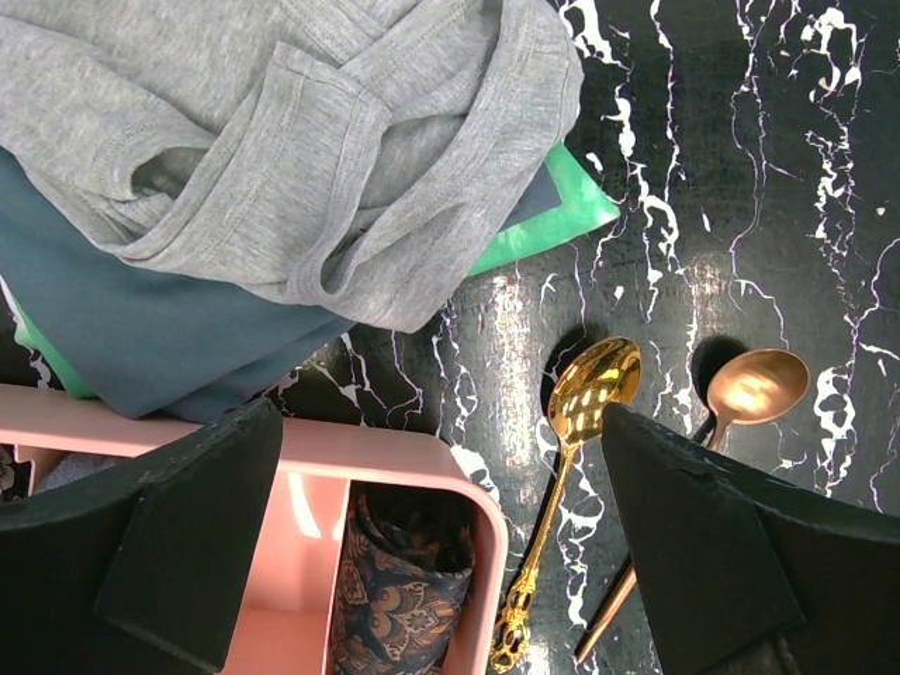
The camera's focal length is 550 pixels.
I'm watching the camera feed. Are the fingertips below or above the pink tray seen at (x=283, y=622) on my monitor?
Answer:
Above.
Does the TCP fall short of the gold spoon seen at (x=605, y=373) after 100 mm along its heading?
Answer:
Nope.
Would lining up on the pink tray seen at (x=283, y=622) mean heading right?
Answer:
Nope.
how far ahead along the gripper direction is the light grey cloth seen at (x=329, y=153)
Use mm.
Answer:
111 mm.
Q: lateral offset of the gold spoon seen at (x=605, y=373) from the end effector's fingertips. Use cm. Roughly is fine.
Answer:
Right 7 cm.
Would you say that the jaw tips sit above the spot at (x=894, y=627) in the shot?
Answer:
Yep.
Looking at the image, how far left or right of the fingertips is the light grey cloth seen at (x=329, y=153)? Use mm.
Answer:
Left 46 mm.
